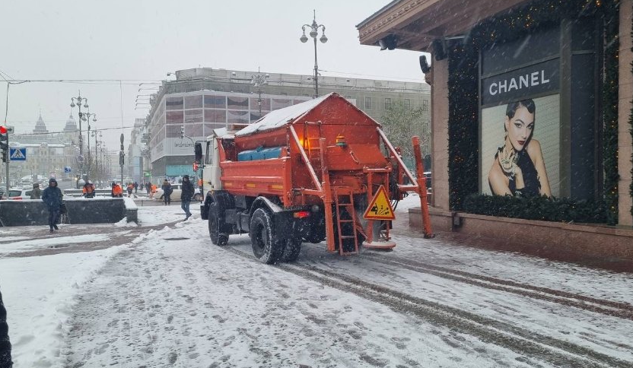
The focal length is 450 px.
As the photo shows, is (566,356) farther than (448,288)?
No

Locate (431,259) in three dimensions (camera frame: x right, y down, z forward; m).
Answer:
(2.28, 1.50, 8.86)

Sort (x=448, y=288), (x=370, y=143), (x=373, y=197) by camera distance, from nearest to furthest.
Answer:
(x=448, y=288)
(x=373, y=197)
(x=370, y=143)

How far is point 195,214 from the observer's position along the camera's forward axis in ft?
76.3

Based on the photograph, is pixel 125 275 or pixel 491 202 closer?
pixel 125 275

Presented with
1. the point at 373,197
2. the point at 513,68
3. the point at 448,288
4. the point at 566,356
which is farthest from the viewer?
the point at 513,68

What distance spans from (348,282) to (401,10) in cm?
812

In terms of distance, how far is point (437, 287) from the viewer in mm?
6587

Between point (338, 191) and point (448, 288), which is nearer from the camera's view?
point (448, 288)

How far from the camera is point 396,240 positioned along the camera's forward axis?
1155cm

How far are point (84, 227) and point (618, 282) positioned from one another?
16210mm

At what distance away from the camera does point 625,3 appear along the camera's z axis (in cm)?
830

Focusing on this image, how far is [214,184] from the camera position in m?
11.6

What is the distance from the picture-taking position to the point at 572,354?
405 centimetres

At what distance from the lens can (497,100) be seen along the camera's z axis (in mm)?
11866

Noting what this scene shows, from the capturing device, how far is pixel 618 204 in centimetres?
832

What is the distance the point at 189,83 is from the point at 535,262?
5997 centimetres

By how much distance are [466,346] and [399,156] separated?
502 cm

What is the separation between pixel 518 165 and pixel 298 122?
603 cm

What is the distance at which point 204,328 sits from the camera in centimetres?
496

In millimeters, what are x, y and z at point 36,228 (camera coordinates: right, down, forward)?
(-10180, 1616, 16160)

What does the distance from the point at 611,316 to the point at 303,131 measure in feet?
18.1

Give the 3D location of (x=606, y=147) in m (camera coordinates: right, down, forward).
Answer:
(5.53, -0.70, 8.58)
